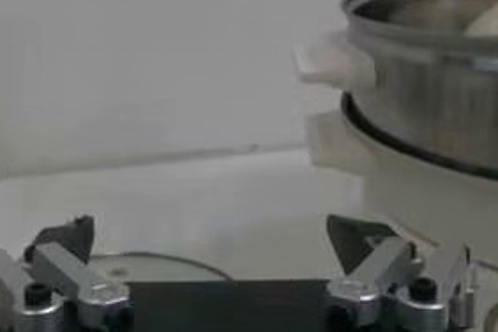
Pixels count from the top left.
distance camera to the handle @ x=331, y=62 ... 35 cm
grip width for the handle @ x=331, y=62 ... 5 cm
